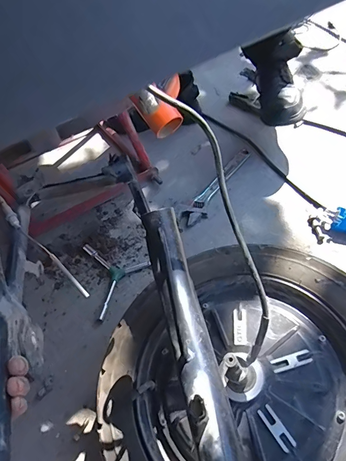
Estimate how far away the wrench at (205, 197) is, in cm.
79.1
